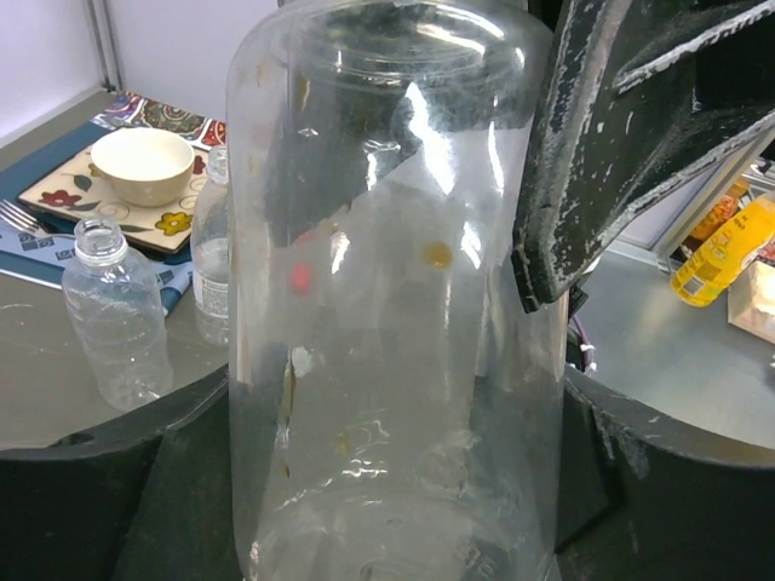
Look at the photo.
measured fingertip distance to the bottle at (109, 281)	276 millimeters
